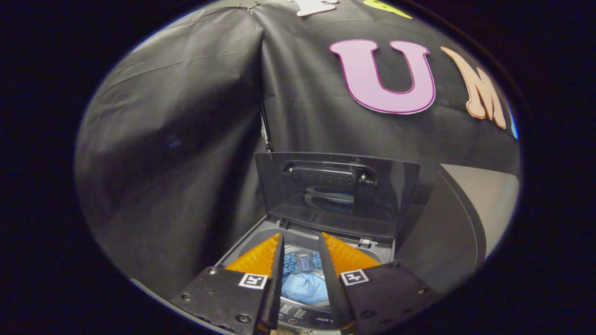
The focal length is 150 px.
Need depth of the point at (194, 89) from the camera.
around 26.6 cm

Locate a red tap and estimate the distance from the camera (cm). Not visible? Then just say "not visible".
not visible

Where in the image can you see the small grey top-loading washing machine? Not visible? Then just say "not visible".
(261, 237)

